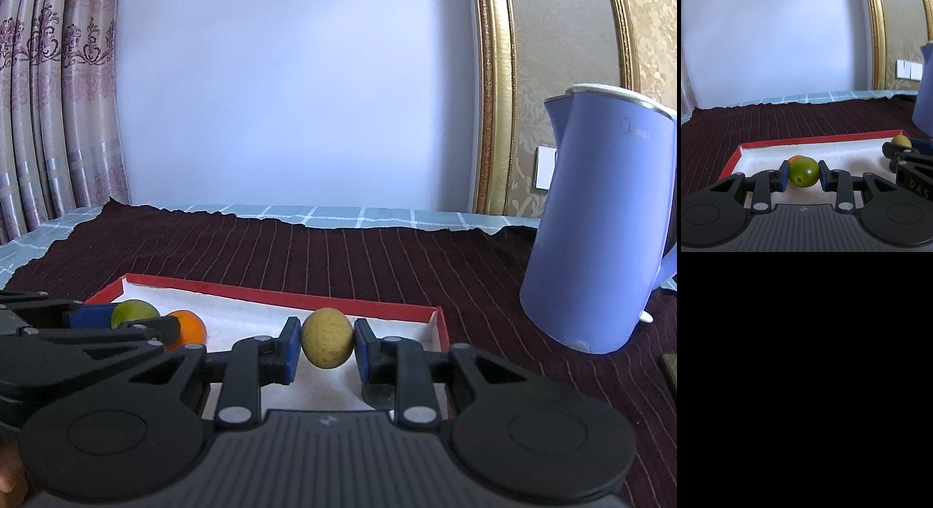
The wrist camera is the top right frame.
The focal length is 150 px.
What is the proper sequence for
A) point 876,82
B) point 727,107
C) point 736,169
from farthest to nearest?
point 876,82, point 727,107, point 736,169

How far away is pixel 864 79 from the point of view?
727mm

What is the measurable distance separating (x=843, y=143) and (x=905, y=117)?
0.247 metres

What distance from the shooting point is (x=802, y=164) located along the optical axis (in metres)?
0.127

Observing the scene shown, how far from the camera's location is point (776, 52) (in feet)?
2.283

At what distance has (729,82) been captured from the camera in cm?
79.6

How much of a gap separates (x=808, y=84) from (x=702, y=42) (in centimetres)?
78.2

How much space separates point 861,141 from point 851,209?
0.666 ft

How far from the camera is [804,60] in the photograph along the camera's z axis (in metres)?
0.713

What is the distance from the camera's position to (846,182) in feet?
0.271

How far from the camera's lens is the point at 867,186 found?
76 millimetres

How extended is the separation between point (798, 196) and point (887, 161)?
159 millimetres

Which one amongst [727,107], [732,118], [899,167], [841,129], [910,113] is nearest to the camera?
[899,167]

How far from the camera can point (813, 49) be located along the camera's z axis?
2.223 feet

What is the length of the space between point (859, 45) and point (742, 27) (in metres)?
0.647

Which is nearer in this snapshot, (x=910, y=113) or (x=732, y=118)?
(x=910, y=113)

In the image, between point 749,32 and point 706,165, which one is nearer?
point 706,165

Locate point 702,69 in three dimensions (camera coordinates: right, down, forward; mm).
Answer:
(-710, -394, 749)

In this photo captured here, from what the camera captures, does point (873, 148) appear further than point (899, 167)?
Yes

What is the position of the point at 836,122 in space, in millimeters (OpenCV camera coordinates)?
(72, -10, 354)

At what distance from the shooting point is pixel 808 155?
25.1 centimetres

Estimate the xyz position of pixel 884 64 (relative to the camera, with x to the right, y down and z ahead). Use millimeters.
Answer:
(368, -289, 570)

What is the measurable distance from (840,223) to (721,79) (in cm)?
99.1
